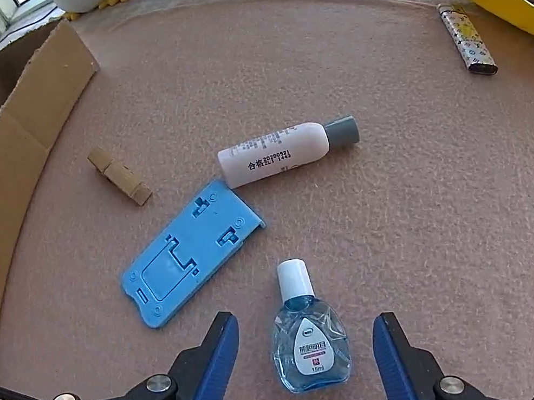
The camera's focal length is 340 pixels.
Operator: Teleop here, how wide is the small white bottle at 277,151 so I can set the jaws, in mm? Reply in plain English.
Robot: The breadth of the small white bottle at 277,151 is about 20 millimetres.
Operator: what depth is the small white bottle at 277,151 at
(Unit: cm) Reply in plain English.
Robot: The z-distance from the camera to the small white bottle at 277,151 is 15.7 centimetres.
